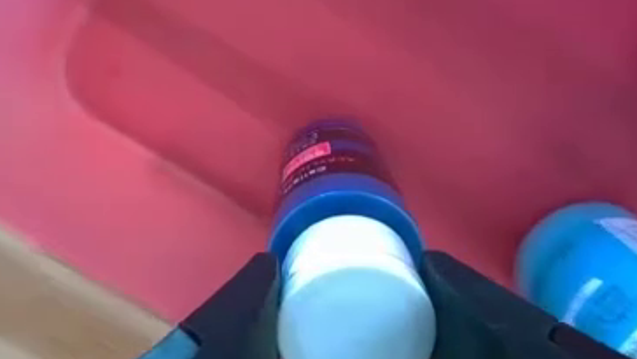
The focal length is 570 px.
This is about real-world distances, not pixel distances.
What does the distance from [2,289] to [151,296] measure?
0.059 meters

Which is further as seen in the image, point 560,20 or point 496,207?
point 496,207

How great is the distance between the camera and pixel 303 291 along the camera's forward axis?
9.0cm

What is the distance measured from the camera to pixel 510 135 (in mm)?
201

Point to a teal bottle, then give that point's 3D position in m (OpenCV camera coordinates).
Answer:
[625,296], at (0.082, 0.031, 0.153)

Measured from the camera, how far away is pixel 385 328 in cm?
9.2

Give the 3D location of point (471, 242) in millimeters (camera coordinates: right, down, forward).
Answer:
(57, 24, 214)

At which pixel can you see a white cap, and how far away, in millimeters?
(342,272), 90 millimeters

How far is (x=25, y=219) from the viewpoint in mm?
208

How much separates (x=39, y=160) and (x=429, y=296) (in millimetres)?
162

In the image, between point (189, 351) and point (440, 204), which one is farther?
point (440, 204)

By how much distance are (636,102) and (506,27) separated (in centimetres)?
5.4

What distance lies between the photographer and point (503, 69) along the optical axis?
193 millimetres

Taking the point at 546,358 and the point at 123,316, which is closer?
the point at 546,358

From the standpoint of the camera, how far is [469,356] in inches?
3.11

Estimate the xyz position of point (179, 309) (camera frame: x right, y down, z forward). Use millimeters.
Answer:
(-55, 51, 222)

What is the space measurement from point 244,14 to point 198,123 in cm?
4.1

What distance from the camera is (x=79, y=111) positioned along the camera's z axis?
0.641ft

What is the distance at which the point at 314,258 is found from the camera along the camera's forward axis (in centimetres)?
9.6
